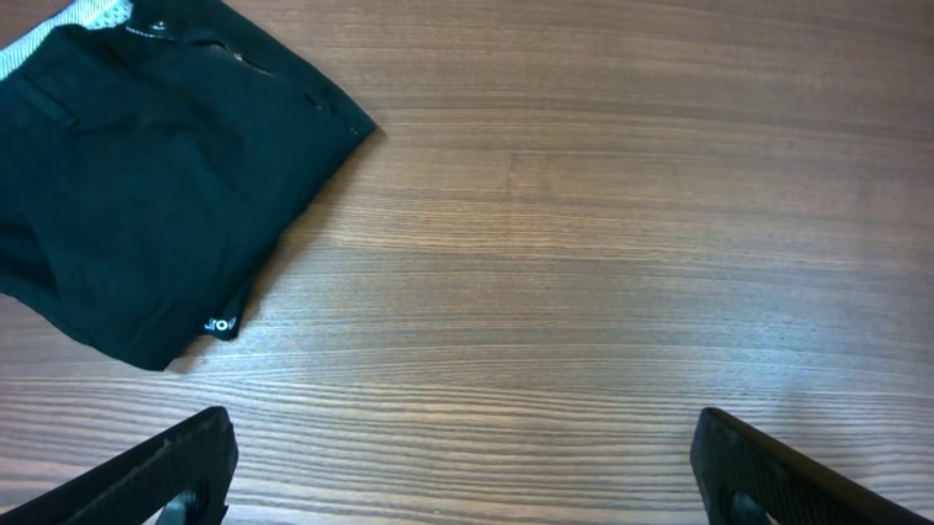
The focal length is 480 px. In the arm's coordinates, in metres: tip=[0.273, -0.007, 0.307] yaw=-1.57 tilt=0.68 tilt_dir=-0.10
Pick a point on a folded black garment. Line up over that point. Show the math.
Folded black garment: at (132, 219)
Spot straight below the gripper: (434, 383)
Error right in the image ~ -0.225 m
Error up in the image ~ 0.116 m
Image right, in the arm's axes = (cos(yaw), sin(yaw)) = (cos(-1.57), sin(-1.57)) = (0.001, -1.000)
Image up, in the arm's axes = (-sin(yaw), cos(yaw)) = (1.000, 0.001)
Move = error right * image right + error up * image up = -0.225 * (0.001, -1.000) + 0.116 * (1.000, 0.001) = (0.116, 0.225) m
New position = tip + move = (0.273, -0.007) + (0.116, 0.225) = (0.389, 0.218) m
Length of the move = sqrt(0.116**2 + 0.225**2) = 0.253 m
Lined up to begin with (within 0.02 m)? 0.253 >= 0.02, so no
